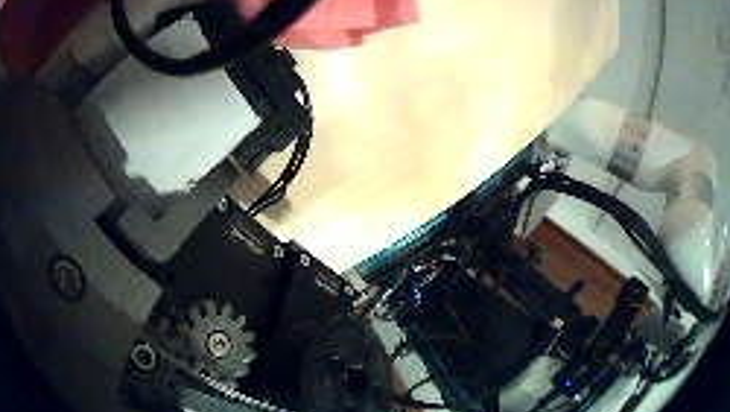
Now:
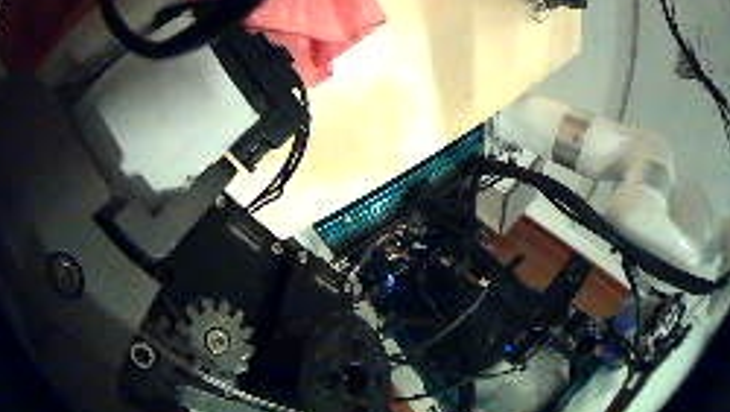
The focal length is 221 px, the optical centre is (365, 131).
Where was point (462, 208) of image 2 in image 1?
[506, 224]
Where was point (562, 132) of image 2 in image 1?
[621, 141]
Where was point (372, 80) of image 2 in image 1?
[450, 78]
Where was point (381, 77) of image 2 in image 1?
[460, 74]
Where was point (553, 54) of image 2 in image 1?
[599, 52]
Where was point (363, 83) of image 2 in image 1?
[439, 82]
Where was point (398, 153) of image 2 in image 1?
[465, 175]
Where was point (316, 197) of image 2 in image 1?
[362, 239]
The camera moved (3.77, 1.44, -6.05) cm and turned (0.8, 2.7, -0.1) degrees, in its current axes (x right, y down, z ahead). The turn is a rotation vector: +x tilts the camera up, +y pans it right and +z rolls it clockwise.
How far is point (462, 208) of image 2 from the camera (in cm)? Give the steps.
In image 1: (506, 224)
Lens distortion: too large to triangulate
Estimated depth ≈ 44.4 cm
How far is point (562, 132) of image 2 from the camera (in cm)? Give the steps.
In image 1: (621, 141)
Lens distortion: too large to triangulate
Estimated depth ≈ 25.3 cm
